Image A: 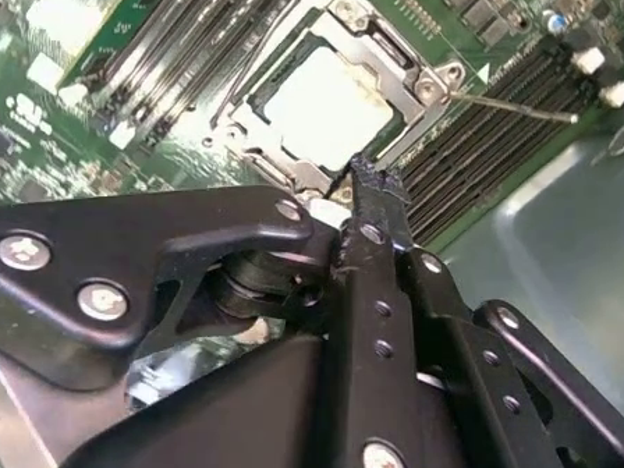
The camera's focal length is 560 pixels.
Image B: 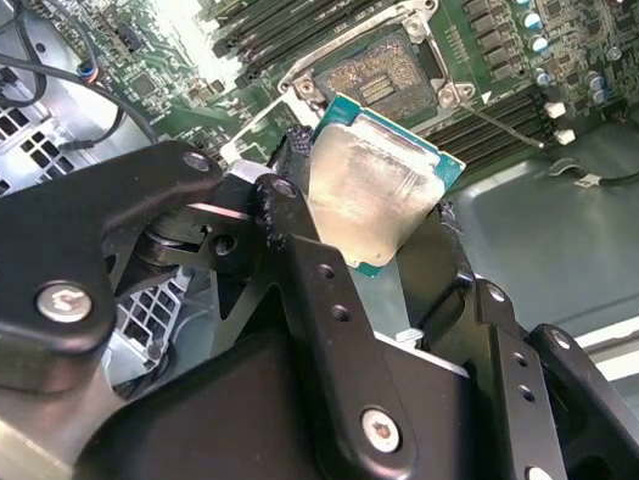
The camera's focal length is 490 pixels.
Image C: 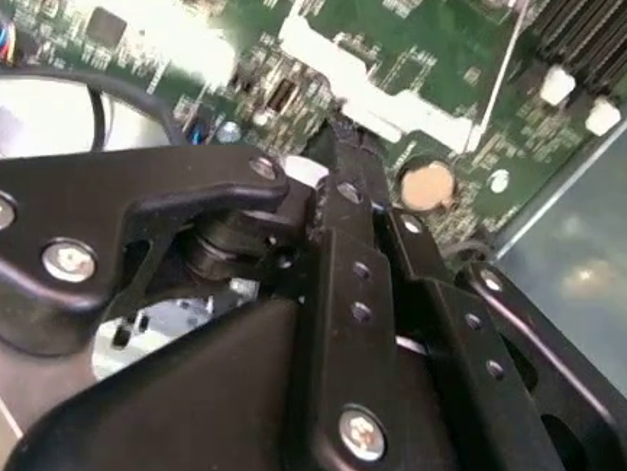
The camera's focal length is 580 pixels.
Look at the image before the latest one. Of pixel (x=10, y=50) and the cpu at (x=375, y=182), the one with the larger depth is pixel (x=10, y=50).
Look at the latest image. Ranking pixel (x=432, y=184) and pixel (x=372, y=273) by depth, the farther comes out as pixel (x=432, y=184).
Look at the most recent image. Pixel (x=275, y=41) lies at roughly 7 inches from the camera.
